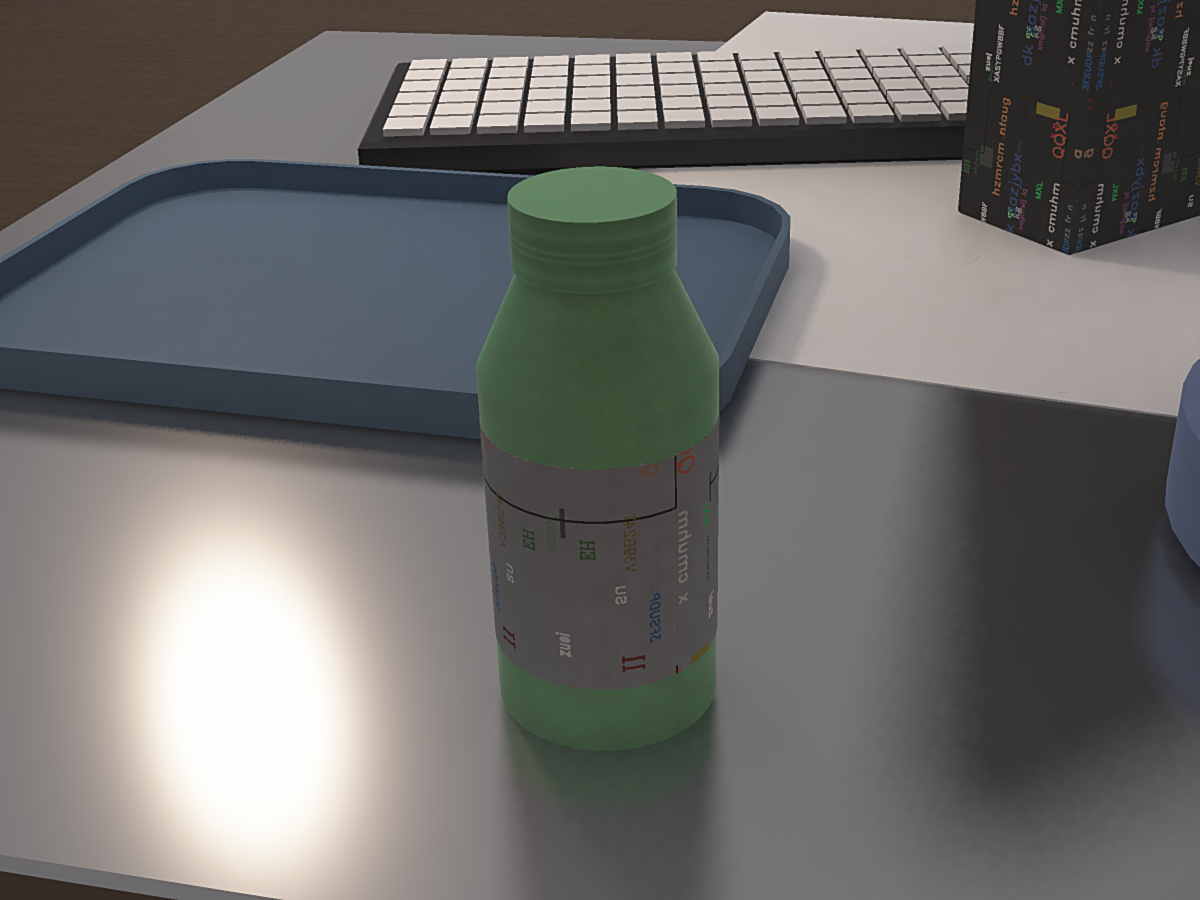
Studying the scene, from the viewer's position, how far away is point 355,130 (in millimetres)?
681

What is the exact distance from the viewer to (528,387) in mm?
270

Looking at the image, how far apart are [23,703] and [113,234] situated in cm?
27.9

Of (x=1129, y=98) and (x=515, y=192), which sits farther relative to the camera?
(x=1129, y=98)

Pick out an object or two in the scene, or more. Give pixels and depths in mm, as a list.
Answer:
- keyboard (673, 110): 631 mm
- tray (324, 290): 507 mm

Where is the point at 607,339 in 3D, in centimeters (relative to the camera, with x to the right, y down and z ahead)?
(0.1, -1.9, 26.6)

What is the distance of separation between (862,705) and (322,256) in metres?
0.294

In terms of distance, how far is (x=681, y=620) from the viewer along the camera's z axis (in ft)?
0.964

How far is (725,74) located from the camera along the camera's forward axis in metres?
0.679

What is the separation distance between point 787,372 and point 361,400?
0.408 feet

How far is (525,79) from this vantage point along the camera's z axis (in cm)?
69.1

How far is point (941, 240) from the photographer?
539 millimetres

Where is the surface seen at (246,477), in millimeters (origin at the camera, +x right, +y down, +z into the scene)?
(-93, 7, 404)

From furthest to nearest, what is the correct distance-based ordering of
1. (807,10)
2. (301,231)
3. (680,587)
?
(807,10) → (301,231) → (680,587)

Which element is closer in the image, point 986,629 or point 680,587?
point 680,587

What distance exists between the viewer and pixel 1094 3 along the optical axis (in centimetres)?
48.4

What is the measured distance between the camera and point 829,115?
0.619 m

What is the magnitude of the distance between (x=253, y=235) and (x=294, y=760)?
0.971 ft
